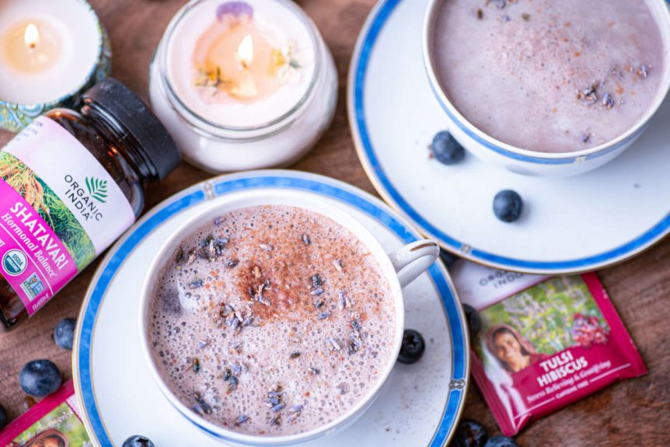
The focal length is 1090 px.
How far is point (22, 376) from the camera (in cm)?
39.6
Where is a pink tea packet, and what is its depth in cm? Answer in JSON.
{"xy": [542, 340], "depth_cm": 41.6}
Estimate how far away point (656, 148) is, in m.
0.404
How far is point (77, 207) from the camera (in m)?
0.375
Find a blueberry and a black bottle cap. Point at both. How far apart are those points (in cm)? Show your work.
Blueberry: at (40, 378), depth ≈ 39.3 cm
Black bottle cap: at (137, 123), depth ≈ 38.5 cm
Gap across the image ≈ 9.8 cm
Depth gap = 39.3 - 38.5 = 0.8 cm
Total distance = √(gap across the image² + depth gap²) = √(9.8² + 0.8²) = 9.8 cm
